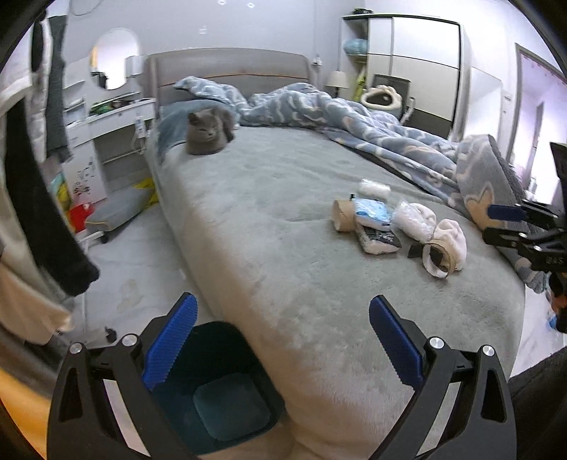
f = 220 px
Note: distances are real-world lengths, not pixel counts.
The point at [360, 402] lies at a distance from the point at [267, 255] of about 20.8 centimetres.
The point at [432, 333] lies at a distance from the point at [305, 110] of about 98.2 centimetres.
The point at [164, 361] lies at a distance from the point at [384, 357] of about 18.1 centimetres.
From the look of it, the point at [349, 378] is 15.9 centimetres from the camera.
From the viewpoint of this photo, the point at [267, 255] is 28.4 centimetres away.
Comparing the point at [305, 110] with the point at [164, 361], the object at greater depth is the point at [305, 110].
The point at [384, 357] has a depth from the camera of 16.0 centimetres.
The point at [360, 402] lies at roughly 14.2 centimetres from the camera.
